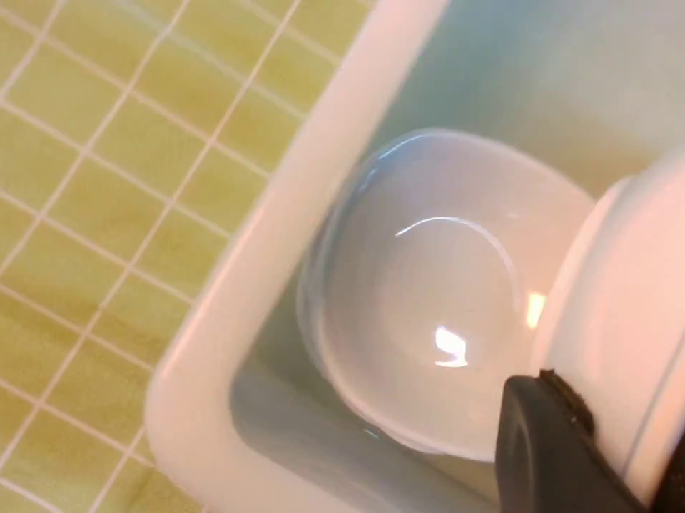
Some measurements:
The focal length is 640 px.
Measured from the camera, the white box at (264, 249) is 19 cm away.
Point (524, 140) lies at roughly 37 cm from the camera.
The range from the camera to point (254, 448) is 19 cm.
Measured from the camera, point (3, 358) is 30 cm away.
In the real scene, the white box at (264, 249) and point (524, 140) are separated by 23 cm, point to point.
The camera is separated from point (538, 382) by 11 cm.
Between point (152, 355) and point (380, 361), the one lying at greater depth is point (152, 355).
